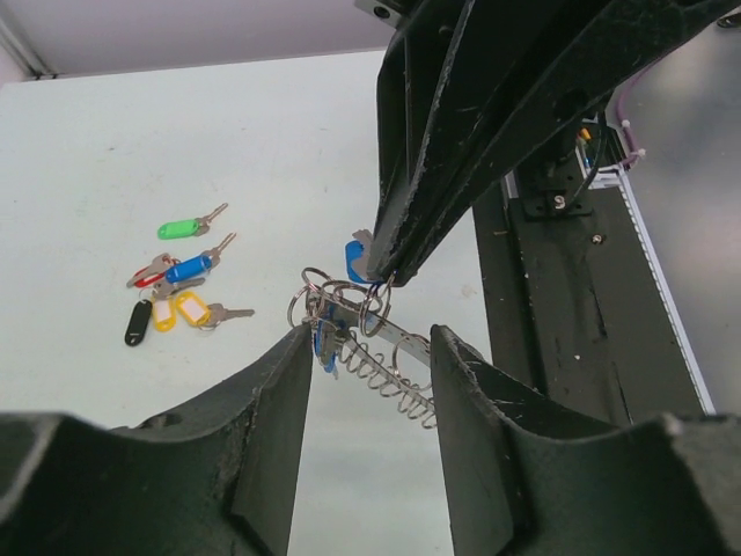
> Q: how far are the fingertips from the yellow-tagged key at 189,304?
0.358 meters
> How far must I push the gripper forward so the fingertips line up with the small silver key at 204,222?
0.296 meters
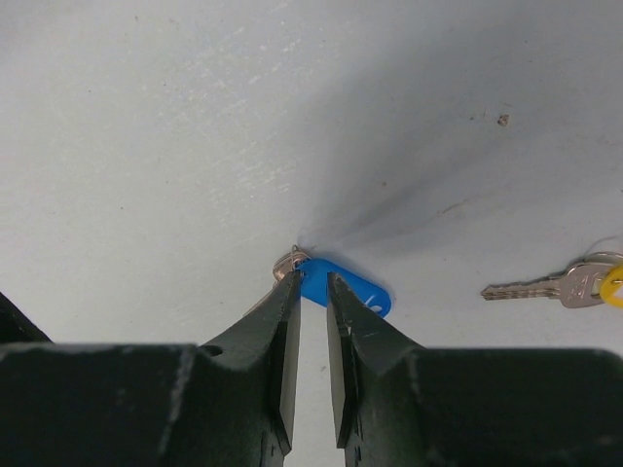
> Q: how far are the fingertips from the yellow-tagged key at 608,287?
0.123 meters
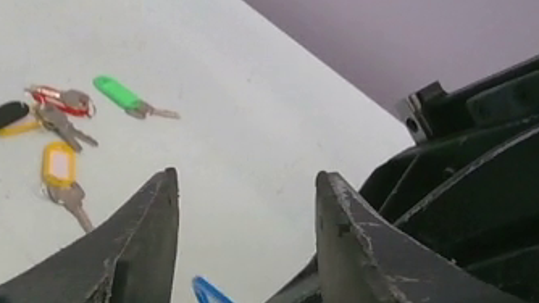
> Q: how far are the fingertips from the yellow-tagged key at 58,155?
0.366 meters
